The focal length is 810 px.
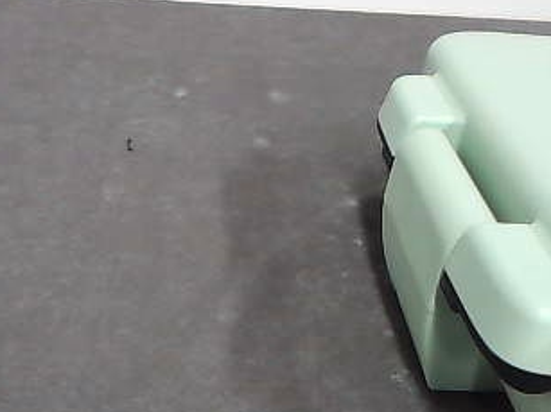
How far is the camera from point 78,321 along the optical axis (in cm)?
32.1

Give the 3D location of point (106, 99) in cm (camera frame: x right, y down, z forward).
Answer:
(-10.6, -6.7, 51.1)

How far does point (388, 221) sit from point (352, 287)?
3.5 cm

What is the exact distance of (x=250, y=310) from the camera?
0.339 metres

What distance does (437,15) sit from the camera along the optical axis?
28.86 inches

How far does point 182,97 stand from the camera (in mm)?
525

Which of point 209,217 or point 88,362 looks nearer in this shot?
point 88,362

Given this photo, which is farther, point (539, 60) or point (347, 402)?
point (539, 60)

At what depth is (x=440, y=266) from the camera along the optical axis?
276 mm

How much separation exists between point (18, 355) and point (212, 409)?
0.077 metres

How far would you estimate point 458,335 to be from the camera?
289 mm

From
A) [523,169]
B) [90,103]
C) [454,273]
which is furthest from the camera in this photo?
[90,103]

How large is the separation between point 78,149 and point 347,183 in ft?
0.490

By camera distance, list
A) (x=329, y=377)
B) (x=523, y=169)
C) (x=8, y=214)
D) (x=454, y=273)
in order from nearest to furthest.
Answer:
(x=454, y=273), (x=523, y=169), (x=329, y=377), (x=8, y=214)

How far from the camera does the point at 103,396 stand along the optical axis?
0.941ft

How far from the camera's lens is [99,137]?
0.464m

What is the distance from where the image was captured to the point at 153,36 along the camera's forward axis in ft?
2.034

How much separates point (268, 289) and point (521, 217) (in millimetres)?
122

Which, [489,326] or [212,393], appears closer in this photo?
[489,326]

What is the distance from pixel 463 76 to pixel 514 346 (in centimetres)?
15.5

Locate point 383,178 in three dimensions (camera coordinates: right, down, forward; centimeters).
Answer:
(5.9, -1.5, 45.3)

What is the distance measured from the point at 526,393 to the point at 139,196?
23.2 cm

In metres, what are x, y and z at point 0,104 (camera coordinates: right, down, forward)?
(-0.166, -0.061, 0.488)
